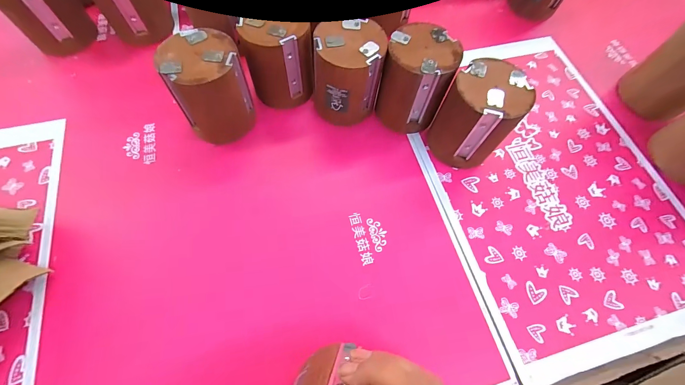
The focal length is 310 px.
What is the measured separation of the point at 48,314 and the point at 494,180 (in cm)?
48.8

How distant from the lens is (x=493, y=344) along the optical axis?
0.297 meters

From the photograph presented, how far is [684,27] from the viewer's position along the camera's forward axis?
360 mm

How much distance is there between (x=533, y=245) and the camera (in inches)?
13.28

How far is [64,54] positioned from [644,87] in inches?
30.72

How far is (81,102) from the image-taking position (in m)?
0.397

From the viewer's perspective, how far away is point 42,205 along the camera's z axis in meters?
0.333

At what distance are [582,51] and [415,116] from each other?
1.127ft

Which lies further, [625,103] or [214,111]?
[625,103]

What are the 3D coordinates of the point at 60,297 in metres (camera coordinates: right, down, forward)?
(-0.275, 0.103, 0.298)

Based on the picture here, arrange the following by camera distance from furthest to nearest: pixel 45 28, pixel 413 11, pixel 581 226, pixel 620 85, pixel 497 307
pixel 413 11, pixel 620 85, pixel 45 28, pixel 581 226, pixel 497 307

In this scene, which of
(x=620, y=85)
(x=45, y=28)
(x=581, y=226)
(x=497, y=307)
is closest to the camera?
(x=497, y=307)

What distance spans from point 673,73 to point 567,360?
0.366 meters

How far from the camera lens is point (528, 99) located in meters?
0.295

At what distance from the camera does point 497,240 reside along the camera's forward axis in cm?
33.8

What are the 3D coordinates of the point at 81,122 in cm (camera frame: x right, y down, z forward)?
(-32.6, -8.8, 38.1)

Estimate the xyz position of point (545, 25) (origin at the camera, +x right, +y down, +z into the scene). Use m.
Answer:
(0.331, -0.273, 0.498)

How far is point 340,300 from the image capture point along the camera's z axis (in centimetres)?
37.1

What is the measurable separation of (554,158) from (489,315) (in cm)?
22.1

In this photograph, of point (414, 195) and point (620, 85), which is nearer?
point (414, 195)

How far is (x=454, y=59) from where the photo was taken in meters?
0.314

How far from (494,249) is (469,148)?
0.115m

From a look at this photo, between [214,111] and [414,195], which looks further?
[414,195]
